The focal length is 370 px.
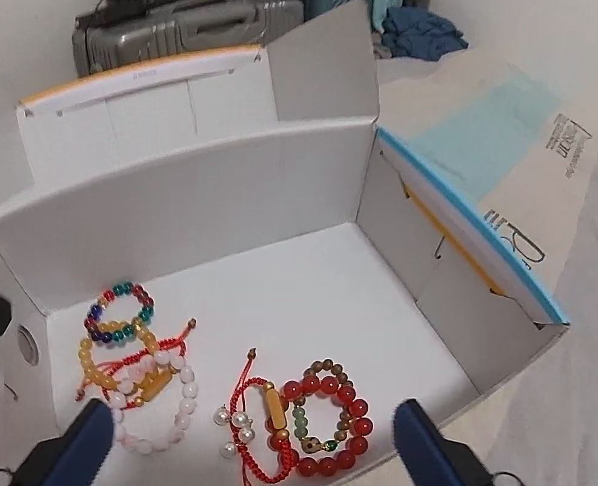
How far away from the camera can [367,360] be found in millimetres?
286

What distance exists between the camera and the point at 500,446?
0.245m

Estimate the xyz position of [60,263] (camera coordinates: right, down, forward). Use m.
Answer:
(-0.192, 0.011, 0.258)

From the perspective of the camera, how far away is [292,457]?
218 millimetres

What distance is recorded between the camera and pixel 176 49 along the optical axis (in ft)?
1.850

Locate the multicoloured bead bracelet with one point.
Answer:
(120, 312)

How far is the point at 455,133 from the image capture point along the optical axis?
611 mm

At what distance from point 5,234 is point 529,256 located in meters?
0.558

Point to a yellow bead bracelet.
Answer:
(90, 361)

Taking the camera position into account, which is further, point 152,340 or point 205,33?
point 205,33

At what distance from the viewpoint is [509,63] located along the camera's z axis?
0.877 meters

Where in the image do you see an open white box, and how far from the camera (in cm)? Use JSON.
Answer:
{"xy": [187, 164], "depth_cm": 26.6}

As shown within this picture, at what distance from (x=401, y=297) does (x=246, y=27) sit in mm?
602

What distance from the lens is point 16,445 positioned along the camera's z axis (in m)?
0.144

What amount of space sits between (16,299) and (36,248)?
0.043 m

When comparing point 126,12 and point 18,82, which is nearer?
point 126,12

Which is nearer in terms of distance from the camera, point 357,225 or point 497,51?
point 357,225

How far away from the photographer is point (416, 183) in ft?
0.963

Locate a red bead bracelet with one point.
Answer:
(332, 425)

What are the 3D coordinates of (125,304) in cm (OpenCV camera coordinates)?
(-15.1, 5.1, 29.9)
